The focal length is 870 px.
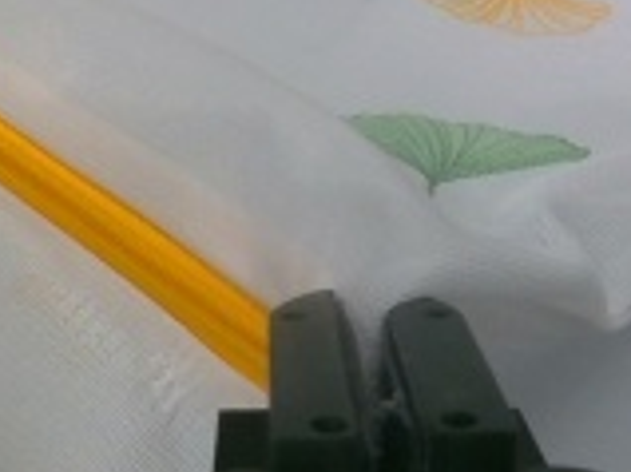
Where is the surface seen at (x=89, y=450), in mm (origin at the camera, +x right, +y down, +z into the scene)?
(-34, 32, 125)

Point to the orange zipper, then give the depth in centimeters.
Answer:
(21, 168), 16.0 centimeters

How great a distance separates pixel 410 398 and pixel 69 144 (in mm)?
102

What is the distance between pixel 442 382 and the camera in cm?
8.2

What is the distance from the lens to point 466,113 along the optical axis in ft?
0.737

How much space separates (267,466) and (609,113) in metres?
0.170

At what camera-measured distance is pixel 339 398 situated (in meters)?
0.081

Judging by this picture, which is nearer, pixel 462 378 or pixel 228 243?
pixel 462 378

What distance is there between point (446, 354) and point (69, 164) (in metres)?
0.095

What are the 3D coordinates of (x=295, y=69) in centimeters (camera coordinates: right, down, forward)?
(-0.6, -4.5, 23.9)

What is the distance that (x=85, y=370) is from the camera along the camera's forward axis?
133 millimetres

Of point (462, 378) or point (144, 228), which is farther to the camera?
point (144, 228)

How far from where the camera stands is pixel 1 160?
16.2 cm

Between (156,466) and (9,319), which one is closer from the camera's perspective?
(156,466)

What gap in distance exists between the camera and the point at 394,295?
4.75 inches

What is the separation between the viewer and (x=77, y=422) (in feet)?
0.422

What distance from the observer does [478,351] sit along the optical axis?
0.291ft

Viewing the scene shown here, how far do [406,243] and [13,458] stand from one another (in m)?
0.070
